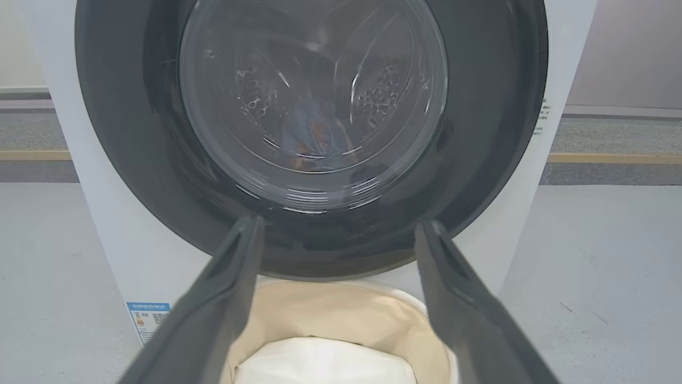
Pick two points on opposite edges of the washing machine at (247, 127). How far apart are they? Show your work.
Real span ≈ 57.9 cm
Opposite edges: (62, 127), (556, 127)
Span in the image = 556 - 62 = 494 px
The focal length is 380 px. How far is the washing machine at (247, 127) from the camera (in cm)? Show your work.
Depth = focal length · real span / span in the image = 380 · 57.9 / 494 = 44.5 cm
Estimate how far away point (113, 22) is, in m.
0.36
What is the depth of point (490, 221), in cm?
52.6
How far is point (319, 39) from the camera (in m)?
0.42
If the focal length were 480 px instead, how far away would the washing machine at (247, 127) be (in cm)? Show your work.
Depth = focal length · real span / span in the image = 480 · 57.9 / 494 = 56.3 cm
